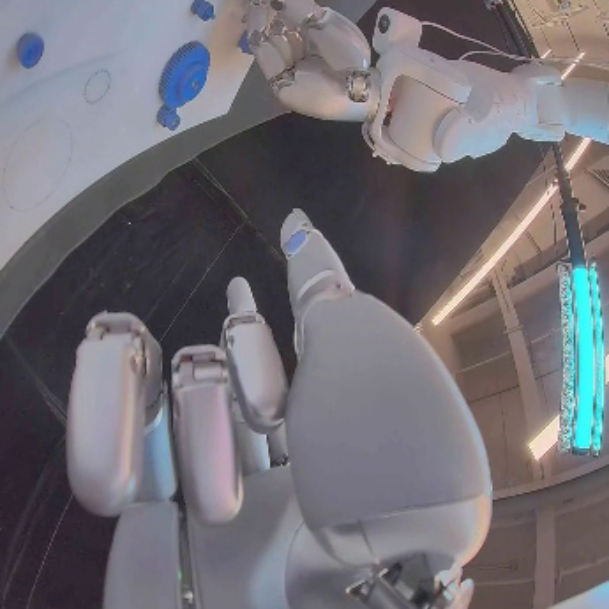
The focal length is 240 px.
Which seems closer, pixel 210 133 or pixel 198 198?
pixel 210 133

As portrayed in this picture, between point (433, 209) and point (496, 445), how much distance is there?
2.360m

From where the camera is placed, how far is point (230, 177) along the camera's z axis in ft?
2.679

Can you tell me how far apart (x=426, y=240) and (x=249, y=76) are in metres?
1.082

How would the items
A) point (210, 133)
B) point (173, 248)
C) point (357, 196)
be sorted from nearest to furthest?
point (210, 133)
point (173, 248)
point (357, 196)

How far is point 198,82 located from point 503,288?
3227 mm

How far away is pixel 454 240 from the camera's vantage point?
1.143 metres

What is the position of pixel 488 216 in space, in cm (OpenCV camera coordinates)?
(103.3, -41.8, 107.9)

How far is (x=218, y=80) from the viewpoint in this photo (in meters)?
0.257

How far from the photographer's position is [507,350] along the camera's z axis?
217.2 cm

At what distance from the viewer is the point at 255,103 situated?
423 millimetres

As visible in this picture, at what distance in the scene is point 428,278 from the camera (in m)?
1.250

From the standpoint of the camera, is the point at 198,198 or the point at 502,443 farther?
the point at 502,443

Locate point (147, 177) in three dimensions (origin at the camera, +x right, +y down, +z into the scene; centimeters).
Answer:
(-21.7, -14.4, 27.3)

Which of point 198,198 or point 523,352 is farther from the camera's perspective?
point 523,352

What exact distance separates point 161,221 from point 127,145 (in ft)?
1.835

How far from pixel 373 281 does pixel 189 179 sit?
0.928 metres

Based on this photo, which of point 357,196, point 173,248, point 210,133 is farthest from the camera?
point 357,196

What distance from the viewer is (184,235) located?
2.404 ft

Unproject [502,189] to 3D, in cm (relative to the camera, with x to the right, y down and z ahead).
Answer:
(109.0, -53.1, 99.6)

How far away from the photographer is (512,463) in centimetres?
168.0

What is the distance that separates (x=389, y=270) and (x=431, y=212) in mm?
326

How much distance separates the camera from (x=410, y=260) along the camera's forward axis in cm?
117.8
